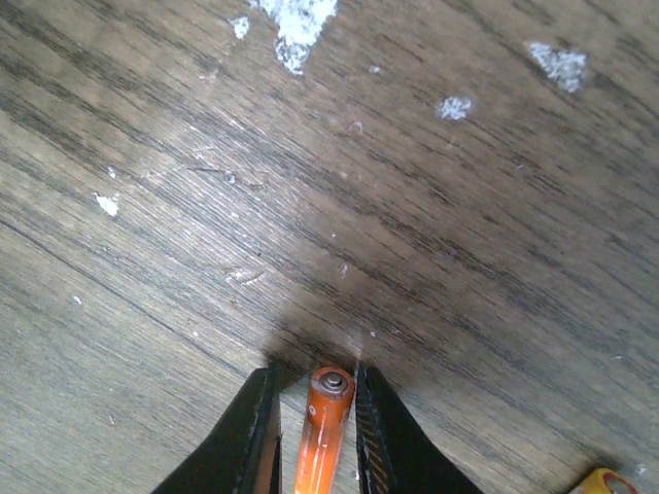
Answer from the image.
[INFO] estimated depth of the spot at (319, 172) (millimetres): 76
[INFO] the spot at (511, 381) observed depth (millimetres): 88
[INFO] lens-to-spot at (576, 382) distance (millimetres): 85
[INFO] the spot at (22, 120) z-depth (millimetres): 83
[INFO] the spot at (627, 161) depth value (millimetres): 66
